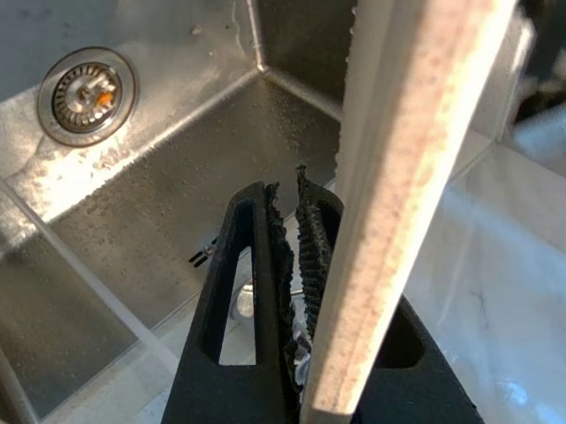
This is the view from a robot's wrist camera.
Looking at the picture, what's the actual width of the drain strainer? Report lengths in mm.
118
How far into the scene is the drain strainer, counting from the camera? Report lengths in mm.
601
